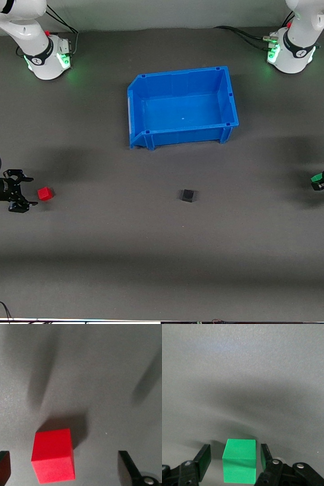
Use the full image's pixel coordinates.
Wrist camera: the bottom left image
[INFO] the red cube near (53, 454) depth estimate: 6.1 inches
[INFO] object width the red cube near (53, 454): 1.4 inches
